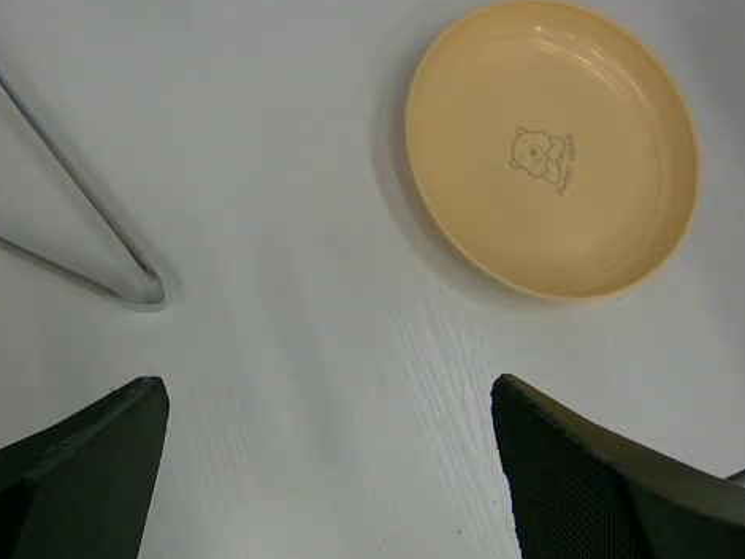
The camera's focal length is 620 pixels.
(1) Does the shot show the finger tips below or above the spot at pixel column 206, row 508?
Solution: above
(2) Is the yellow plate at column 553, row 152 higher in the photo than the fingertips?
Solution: yes
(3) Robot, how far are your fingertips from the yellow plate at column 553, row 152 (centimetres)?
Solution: 32.2 centimetres
